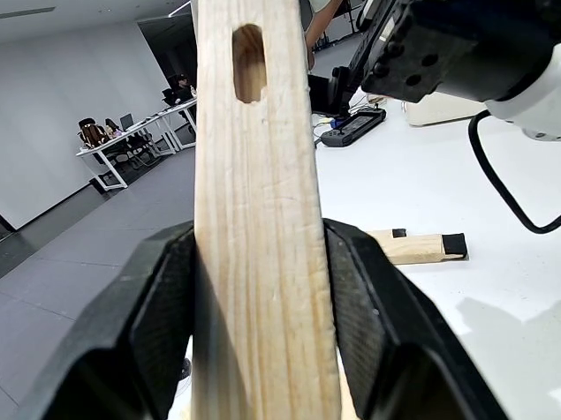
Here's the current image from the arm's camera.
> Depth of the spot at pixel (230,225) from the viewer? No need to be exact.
3in.
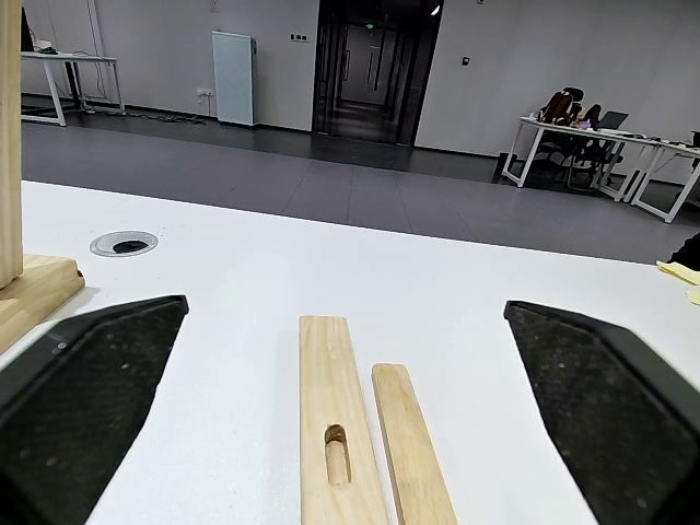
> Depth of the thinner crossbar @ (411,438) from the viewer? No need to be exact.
7in.
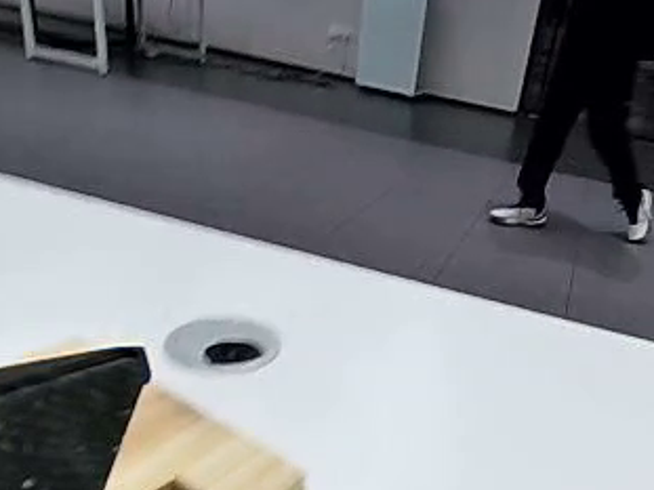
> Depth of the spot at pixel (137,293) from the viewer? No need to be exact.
16in.
